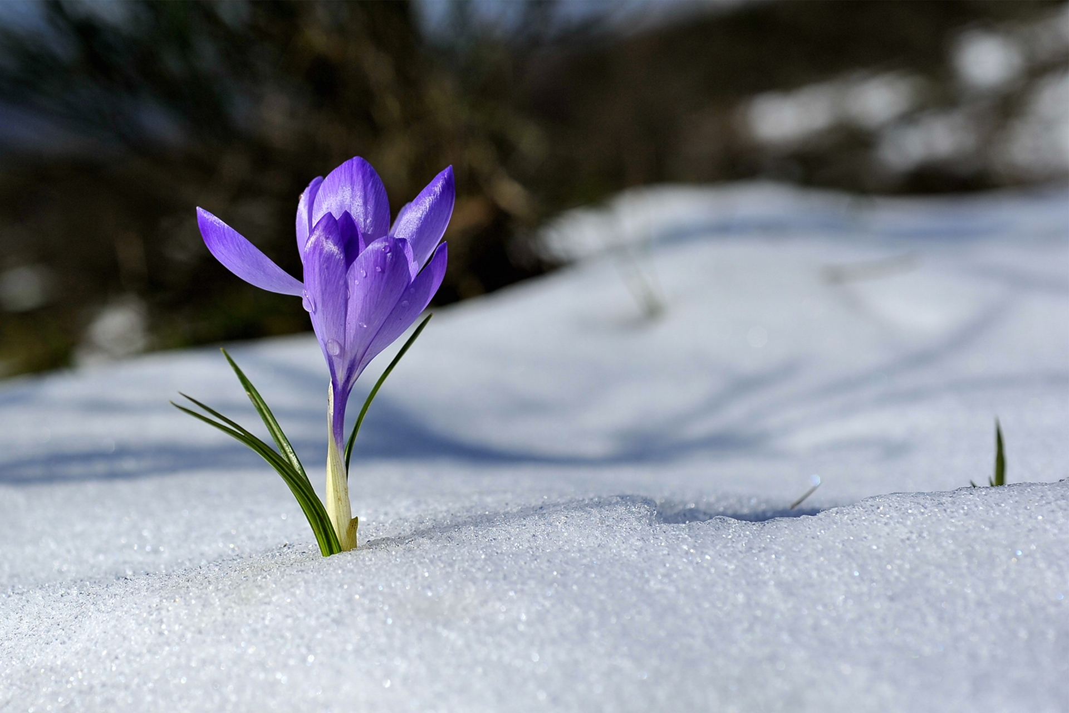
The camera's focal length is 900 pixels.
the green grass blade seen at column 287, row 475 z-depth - 8.7 inches.
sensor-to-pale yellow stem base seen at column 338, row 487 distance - 8.9 inches.
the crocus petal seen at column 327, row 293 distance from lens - 8.3 inches.
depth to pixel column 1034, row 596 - 7.7 inches.
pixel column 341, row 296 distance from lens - 8.4 inches.
